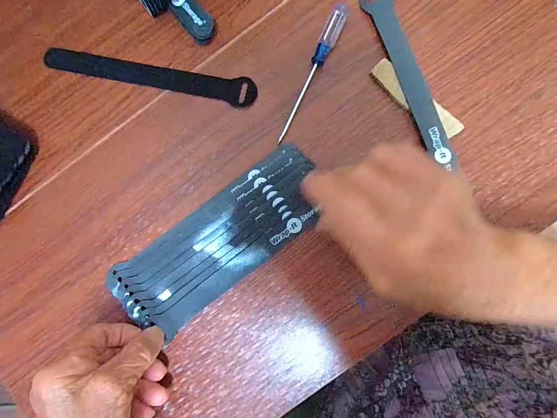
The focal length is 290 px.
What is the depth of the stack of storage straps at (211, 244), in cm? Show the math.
Edges: (126, 314), (312, 161)
True size parallel to the image plane: about 20.6 cm
Apparent size = sqrt((312 - 126)^2 + (314 - 161)^2) = 241 px
Distance = focal length * true size / apparent size = 290 * 20.6 / 241 = 24.8 cm
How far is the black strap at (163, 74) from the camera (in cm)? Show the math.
Edges: (43, 61), (257, 94)
True size parallel to the image plane: about 19.7 cm
Apparent size = sqrt((257 - 43)^2 + (94 - 61)^2) = 217 px
Distance = focal length * true size / apparent size = 290 * 19.7 / 217 = 26.3 cm
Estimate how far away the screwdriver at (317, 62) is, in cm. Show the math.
Edges: (343, 4), (279, 144)
True size parallel to the image plane: about 13.2 cm
Apparent size = sqrt((343 - 279)^2 + (144 - 4)^2) = 154 px
Distance = focal length * true size / apparent size = 290 * 13.2 / 154 = 24.9 cm
